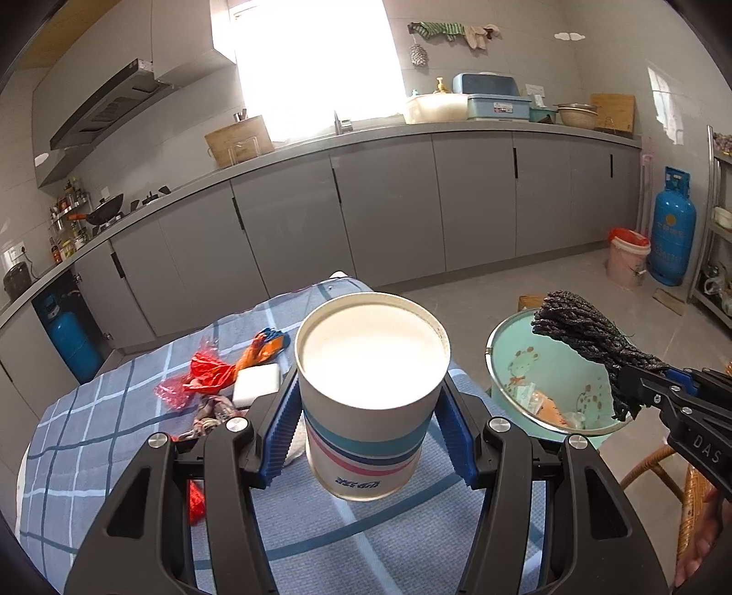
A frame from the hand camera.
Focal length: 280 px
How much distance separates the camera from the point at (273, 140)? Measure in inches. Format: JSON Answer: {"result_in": 55.1}
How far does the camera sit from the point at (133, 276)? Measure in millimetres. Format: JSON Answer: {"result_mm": 1133}
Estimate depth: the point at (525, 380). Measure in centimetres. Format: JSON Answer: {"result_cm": 40.0}
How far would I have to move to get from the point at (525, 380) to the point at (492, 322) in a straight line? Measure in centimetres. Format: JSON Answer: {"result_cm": 73.2}
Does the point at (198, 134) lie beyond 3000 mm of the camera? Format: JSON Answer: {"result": false}
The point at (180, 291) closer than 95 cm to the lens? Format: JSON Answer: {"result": false}
